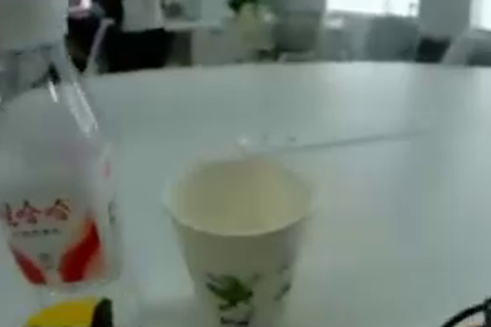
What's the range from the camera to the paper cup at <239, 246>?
Maybe 139 mm.
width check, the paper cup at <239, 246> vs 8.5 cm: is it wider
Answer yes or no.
No
